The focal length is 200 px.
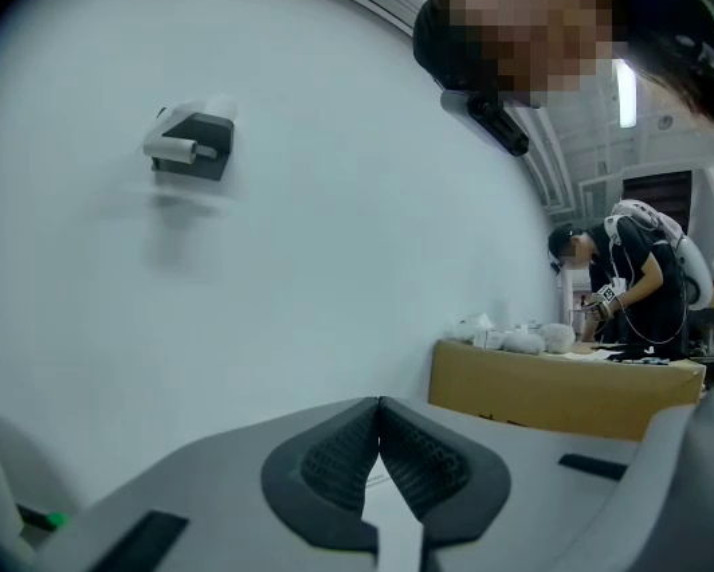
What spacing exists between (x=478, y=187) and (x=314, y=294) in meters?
1.187

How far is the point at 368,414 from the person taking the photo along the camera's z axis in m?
0.092

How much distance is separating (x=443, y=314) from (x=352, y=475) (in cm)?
78.9

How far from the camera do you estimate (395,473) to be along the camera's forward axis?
8.0 cm

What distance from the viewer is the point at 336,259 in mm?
570

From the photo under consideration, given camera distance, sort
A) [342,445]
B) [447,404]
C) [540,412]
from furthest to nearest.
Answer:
[447,404] → [540,412] → [342,445]

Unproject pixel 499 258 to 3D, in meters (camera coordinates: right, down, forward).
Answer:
(0.909, -0.191, 1.112)

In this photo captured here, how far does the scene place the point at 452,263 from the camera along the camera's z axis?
83.6cm

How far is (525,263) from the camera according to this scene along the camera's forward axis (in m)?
1.413

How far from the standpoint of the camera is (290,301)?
50.0 centimetres

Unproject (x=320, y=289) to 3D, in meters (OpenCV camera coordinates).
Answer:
(-0.098, 0.009, 0.540)

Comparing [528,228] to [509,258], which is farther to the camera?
[528,228]

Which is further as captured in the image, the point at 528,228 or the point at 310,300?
the point at 528,228

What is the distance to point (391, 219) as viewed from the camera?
26.79 inches

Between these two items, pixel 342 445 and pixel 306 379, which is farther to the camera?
pixel 306 379

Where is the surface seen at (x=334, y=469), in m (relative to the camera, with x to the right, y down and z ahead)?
(-0.011, 0.076, 0.066)

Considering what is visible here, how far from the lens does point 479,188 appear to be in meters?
1.069

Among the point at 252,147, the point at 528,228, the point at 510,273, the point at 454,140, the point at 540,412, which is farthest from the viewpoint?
the point at 528,228

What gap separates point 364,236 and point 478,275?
69.4 cm

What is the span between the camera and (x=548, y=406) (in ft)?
1.088

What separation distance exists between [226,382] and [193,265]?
0.272m

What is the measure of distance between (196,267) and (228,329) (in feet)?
0.513

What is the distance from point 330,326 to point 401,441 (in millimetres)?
478
